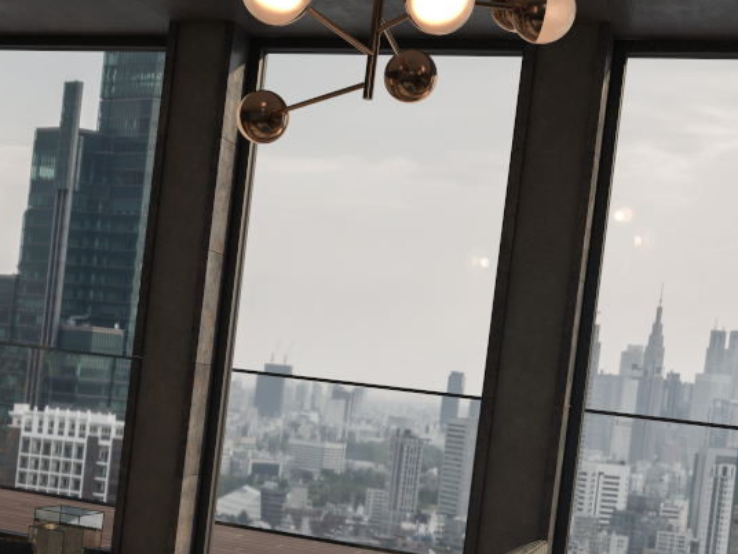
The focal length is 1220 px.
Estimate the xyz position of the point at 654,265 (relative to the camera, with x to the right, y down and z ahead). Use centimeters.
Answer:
(137, -5, 609)

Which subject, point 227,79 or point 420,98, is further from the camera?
point 227,79

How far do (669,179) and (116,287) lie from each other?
3017 millimetres

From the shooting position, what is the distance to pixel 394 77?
175 inches

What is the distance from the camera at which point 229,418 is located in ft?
21.6

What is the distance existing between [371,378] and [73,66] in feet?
8.39

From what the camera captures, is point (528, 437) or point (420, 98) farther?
point (528, 437)

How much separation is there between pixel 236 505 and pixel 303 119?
2.12 meters

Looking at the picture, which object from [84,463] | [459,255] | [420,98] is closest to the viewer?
[420,98]

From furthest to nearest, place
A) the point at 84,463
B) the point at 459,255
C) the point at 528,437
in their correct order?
the point at 84,463, the point at 459,255, the point at 528,437

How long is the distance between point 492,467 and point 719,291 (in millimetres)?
1356

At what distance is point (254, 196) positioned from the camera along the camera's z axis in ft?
22.0

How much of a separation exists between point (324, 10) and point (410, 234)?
1206 millimetres

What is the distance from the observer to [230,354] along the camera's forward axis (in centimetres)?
663

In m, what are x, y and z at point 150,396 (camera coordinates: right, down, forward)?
(-1.17, 0.64, 6.45)

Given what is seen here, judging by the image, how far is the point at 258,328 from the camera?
6.61 metres

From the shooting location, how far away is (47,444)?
6.88m

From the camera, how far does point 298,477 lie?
6.45 meters

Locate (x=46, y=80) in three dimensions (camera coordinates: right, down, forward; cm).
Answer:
(-189, -115, 714)

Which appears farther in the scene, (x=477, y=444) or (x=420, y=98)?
(x=477, y=444)

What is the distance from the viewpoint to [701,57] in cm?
615

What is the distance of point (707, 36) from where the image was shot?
6.08 metres

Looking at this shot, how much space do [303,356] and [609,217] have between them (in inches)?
67.3
